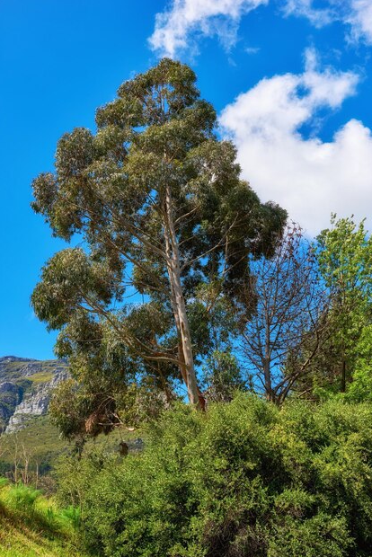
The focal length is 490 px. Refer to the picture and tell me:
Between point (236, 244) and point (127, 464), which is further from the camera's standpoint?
point (236, 244)

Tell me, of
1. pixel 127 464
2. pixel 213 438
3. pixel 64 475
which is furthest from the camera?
pixel 64 475

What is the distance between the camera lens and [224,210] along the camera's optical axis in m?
18.2

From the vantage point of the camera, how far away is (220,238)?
1948 cm

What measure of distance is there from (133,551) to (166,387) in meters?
8.97

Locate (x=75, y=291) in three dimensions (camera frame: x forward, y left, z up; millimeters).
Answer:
(14966, 3423, -401)

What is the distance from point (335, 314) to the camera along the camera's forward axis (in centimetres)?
1758

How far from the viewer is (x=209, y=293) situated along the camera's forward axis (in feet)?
57.9

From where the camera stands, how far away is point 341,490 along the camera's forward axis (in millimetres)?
8886

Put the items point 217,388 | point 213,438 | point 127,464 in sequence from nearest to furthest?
point 213,438
point 127,464
point 217,388

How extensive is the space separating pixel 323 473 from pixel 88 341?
1039 centimetres

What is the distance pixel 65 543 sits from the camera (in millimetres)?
9362

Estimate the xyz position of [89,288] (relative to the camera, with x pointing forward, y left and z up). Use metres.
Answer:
(15.72, 3.13, -0.33)

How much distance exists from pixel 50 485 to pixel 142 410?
16.4ft

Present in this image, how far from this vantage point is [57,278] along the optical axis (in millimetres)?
14757

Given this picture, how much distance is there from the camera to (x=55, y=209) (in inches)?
659

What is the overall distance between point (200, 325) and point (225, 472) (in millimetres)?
8513

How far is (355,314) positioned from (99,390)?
32.3 ft

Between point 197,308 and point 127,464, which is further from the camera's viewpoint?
point 197,308

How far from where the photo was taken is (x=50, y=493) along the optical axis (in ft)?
46.7

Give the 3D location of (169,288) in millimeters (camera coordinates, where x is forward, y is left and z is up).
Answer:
(18922, 649, -402)

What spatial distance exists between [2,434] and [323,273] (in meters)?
12.9

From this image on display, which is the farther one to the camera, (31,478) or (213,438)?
(31,478)
